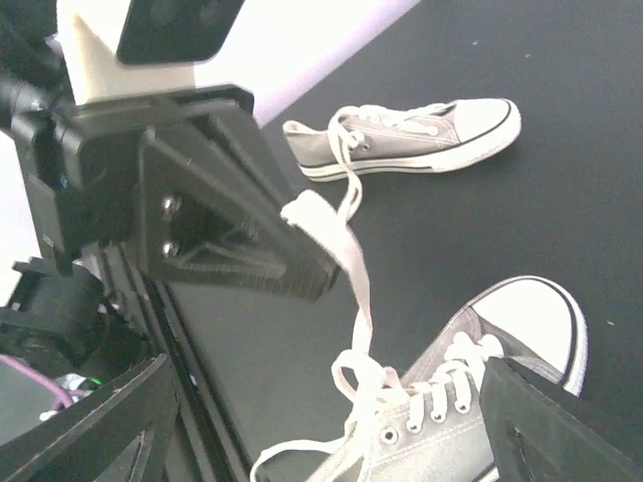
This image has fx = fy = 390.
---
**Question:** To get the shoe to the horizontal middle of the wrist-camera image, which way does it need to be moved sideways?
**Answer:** left

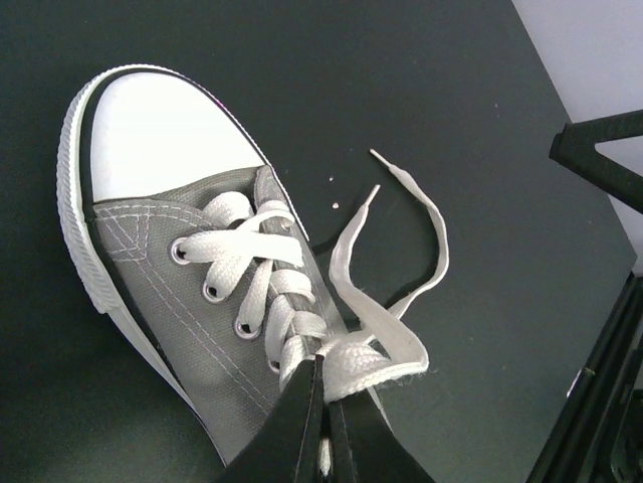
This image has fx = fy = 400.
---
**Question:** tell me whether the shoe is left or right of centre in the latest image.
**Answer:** left

